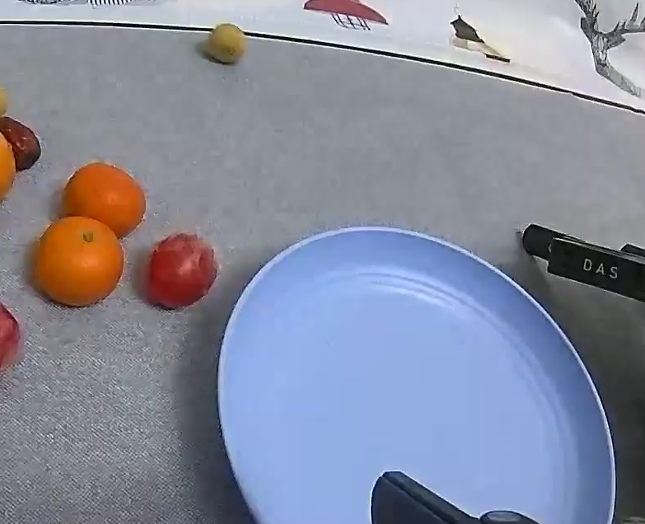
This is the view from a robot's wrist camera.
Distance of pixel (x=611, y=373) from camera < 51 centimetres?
Yes.

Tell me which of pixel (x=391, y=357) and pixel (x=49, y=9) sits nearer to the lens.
Pixel (x=391, y=357).

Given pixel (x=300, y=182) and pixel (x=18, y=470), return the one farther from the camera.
Pixel (x=300, y=182).

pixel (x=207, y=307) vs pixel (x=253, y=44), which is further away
Pixel (x=253, y=44).

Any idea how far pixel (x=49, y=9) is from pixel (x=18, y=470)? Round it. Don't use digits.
Thirty-four centimetres.

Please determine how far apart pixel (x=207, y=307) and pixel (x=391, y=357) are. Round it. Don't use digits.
Nine centimetres.

